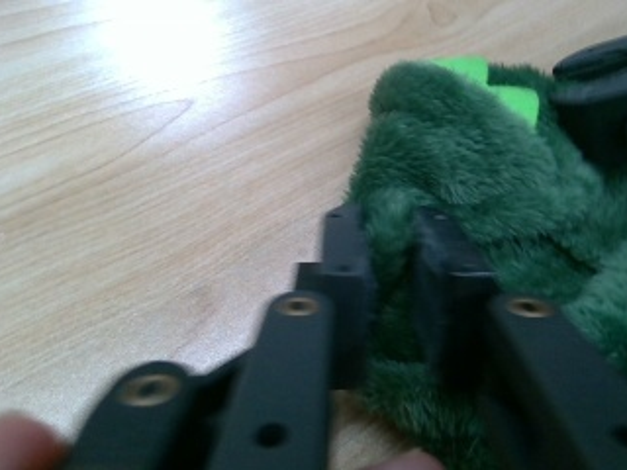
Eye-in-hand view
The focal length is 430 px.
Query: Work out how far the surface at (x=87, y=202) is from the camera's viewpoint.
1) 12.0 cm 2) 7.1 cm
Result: 1
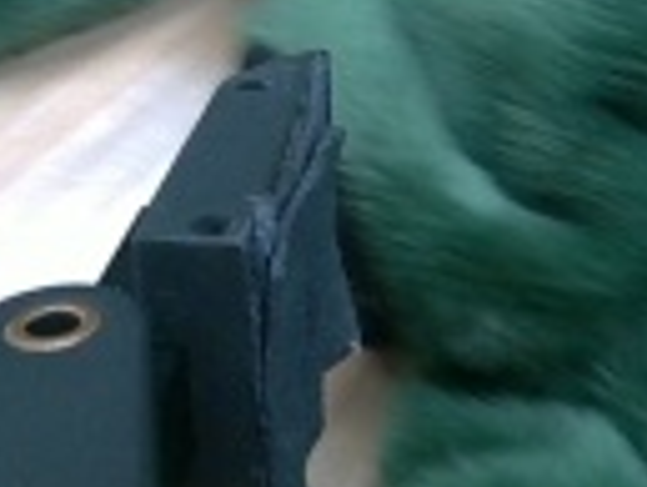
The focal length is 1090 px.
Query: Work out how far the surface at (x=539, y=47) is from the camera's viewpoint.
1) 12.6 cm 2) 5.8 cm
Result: 1
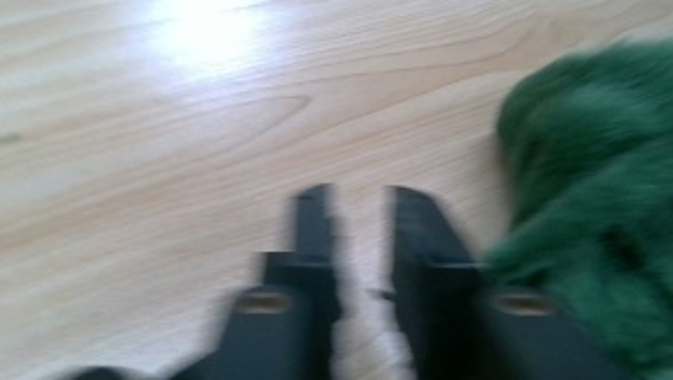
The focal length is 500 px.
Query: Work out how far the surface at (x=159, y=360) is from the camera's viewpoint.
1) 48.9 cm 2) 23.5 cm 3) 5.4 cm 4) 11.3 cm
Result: 4
